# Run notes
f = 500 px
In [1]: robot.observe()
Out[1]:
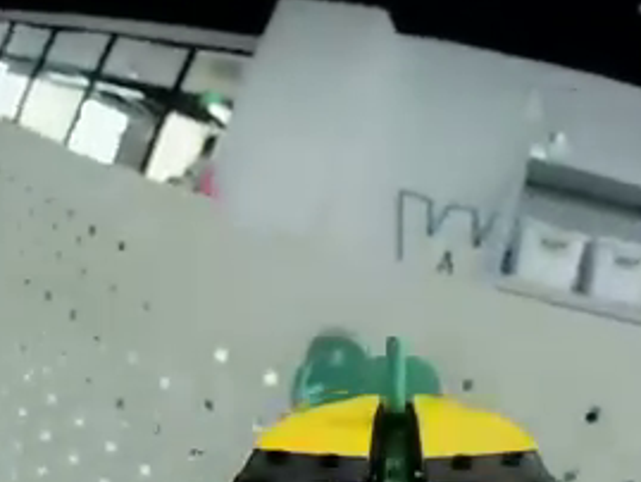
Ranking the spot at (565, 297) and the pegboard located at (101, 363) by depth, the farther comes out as the spot at (565, 297).
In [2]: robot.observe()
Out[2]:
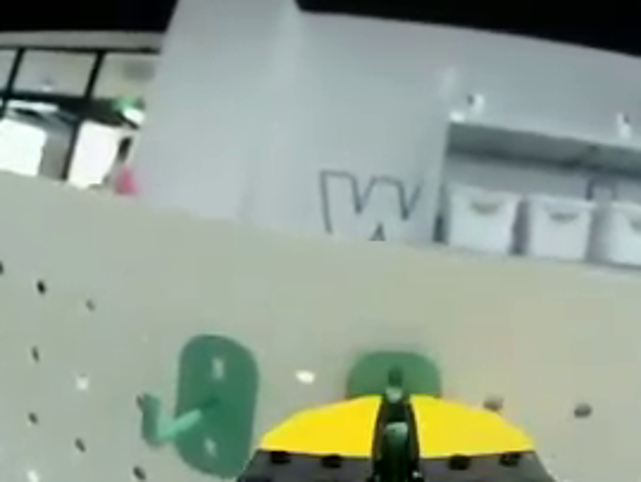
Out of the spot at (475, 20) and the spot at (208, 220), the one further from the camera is the spot at (475, 20).
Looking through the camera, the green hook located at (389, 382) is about 0.13m away.
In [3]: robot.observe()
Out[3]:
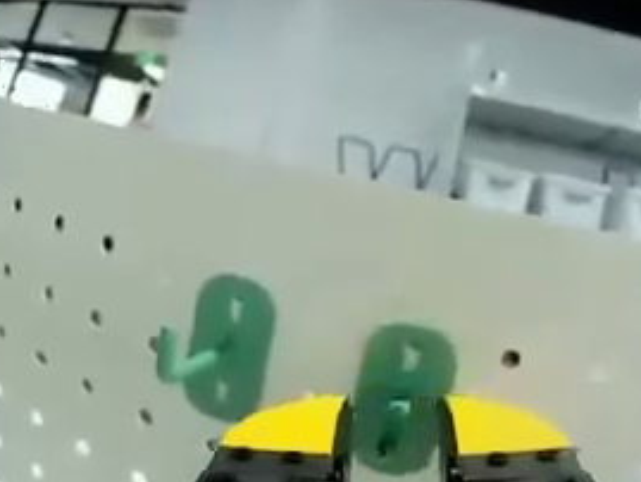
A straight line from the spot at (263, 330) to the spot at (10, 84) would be 4.66m long.
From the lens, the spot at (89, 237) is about 0.16m away.
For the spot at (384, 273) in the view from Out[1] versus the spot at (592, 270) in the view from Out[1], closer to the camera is the spot at (384, 273) in the view from Out[1].
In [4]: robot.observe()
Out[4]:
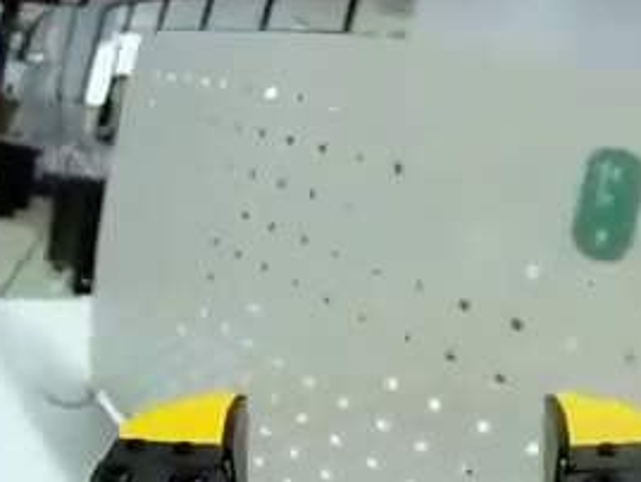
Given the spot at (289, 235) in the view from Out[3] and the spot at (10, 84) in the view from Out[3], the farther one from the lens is the spot at (10, 84) in the view from Out[3].
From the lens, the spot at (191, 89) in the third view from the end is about 2.66m away.
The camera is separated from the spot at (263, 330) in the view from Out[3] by 0.14m.
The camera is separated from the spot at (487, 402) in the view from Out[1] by 0.18m.
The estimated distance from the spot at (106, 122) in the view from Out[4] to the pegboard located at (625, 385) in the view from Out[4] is 3.33m.
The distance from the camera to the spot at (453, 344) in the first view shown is 0.19m.
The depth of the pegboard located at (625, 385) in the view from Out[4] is 0.17m.
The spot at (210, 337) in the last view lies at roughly 0.34m from the camera.
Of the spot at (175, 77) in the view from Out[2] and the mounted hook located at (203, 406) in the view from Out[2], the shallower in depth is the mounted hook located at (203, 406) in the view from Out[2].
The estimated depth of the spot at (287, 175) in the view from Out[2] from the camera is 2.63m.
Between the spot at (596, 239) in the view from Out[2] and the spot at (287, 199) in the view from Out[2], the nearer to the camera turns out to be the spot at (596, 239) in the view from Out[2].
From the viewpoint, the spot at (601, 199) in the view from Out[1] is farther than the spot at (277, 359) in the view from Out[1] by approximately 1.89m.
